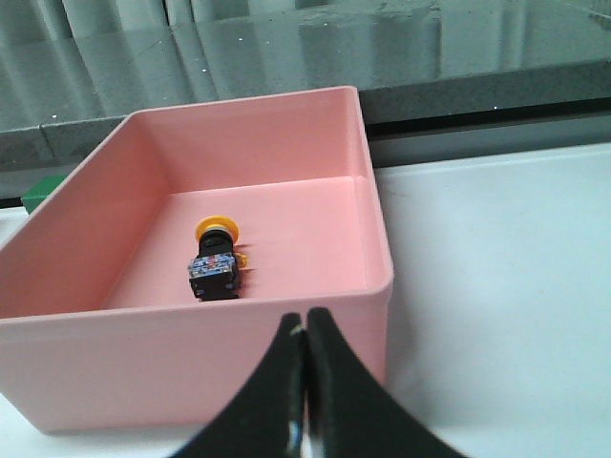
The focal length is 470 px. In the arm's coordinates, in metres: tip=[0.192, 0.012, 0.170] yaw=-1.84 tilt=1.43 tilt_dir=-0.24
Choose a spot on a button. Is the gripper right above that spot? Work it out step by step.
Button: at (215, 258)
Spot straight below the gripper: below the picture
Offset right in the picture ≈ -0.092 m
Offset up in the picture ≈ 0.215 m
Picture right, in the arm's axes = (cos(yaw), sin(yaw)) = (cos(-1.84), sin(-1.84)) = (-0.266, -0.964)
Picture up, in the arm's axes = (-sin(yaw), cos(yaw)) = (0.964, -0.266)
Move = offset right × picture right + offset up × picture up = -0.092 × (-0.266, -0.964) + 0.215 × (0.964, -0.266) = (0.232, 0.031) m
Goal = tip + move = (0.192, 0.012) + (0.232, 0.031) = (0.424, 0.043) m
Length of the move = √(0.232² + 0.031²) = 0.234 m
Lined up (within 0.02 m)? 0.234 ≥ 0.02, so no
